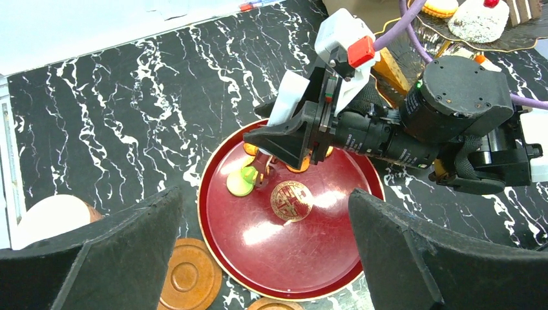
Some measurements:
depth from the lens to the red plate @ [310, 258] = 431 mm
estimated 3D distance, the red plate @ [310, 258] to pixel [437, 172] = 228 mm
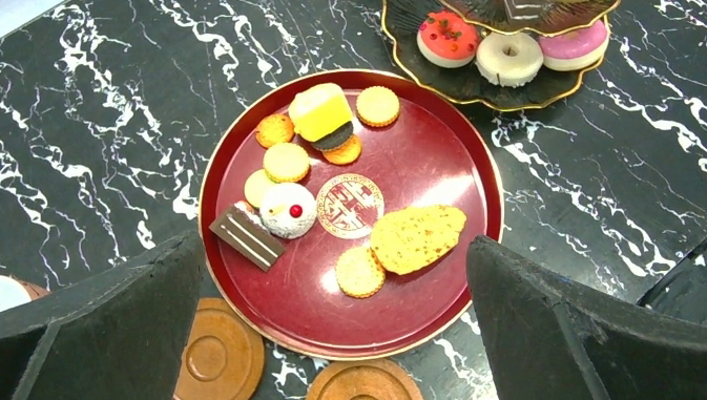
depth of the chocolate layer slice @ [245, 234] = 433 mm
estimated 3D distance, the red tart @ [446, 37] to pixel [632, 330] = 471 mm
